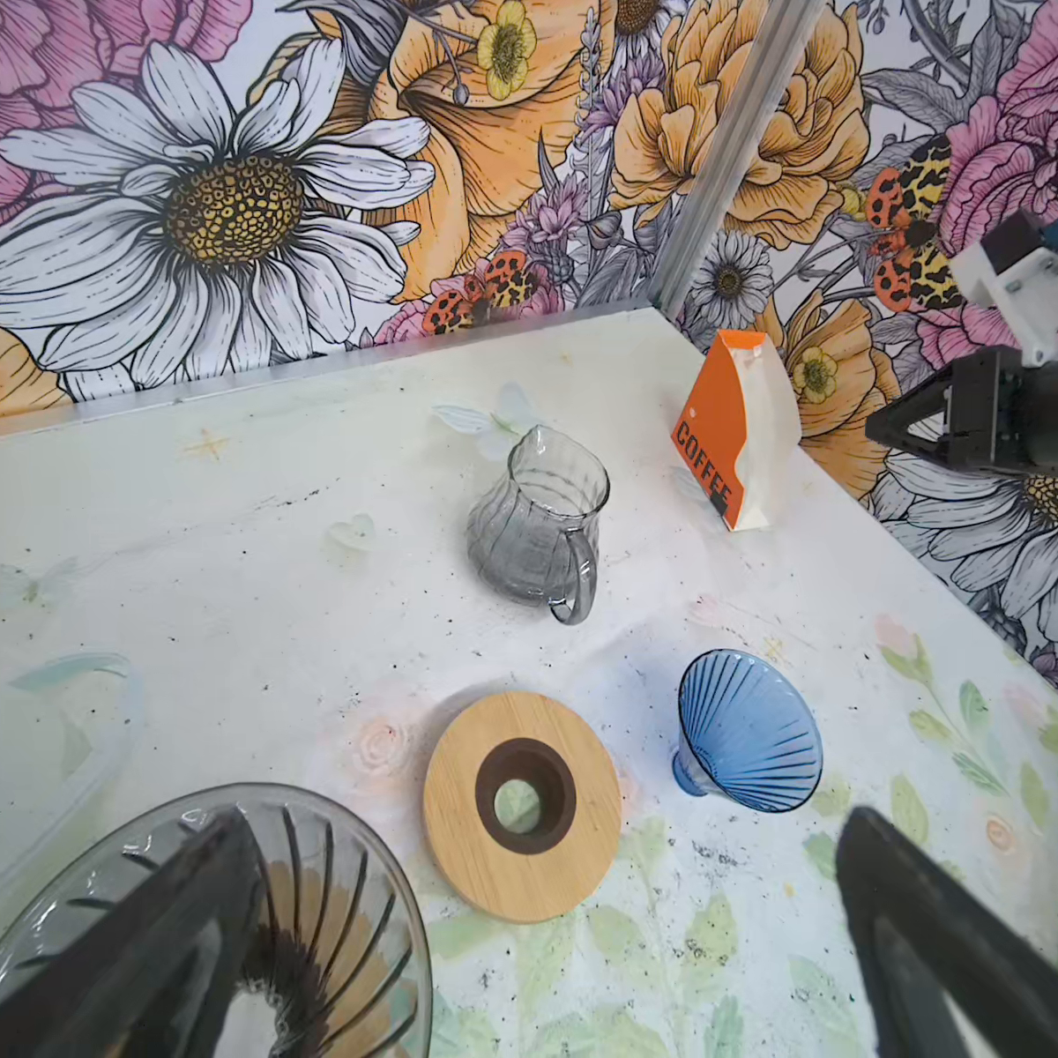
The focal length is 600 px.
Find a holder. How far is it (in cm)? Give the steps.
Position in the image: (446, 807)
Edges: (424, 807), (621, 807)
Apparent span = 621 − 424 = 197 px
Real span ≈ 11.8 cm
Depth = focal length × real span / apparent span = 600 × 11.8 / 197 = 35.9 cm
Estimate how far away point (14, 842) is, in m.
0.296
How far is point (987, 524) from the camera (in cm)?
64.9
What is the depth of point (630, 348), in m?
0.740
